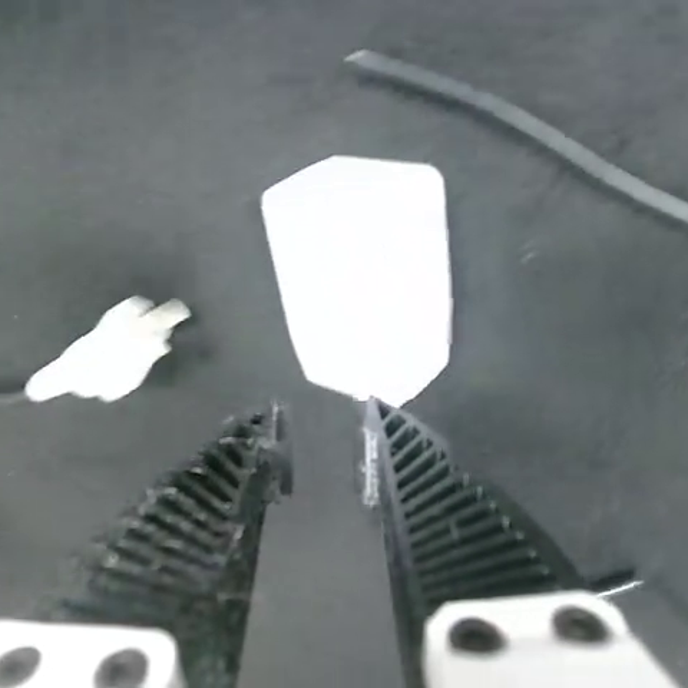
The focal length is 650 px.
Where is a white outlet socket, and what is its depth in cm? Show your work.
Pixel: (359, 271)
Edges: (279, 287), (449, 275)
Span in pixels = sqrt((449 - 279)^2 + (287 - 275)^2) = 170 px
Physical span ≈ 4.2 cm
Distance = focal length * physical span / span in pixels = 650 * 4.2 / 170 = 16.1 cm
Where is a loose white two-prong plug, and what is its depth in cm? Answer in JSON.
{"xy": [106, 351], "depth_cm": 17.6}
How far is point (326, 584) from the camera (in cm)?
21.8
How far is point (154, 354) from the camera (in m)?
0.178
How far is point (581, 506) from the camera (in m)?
0.183
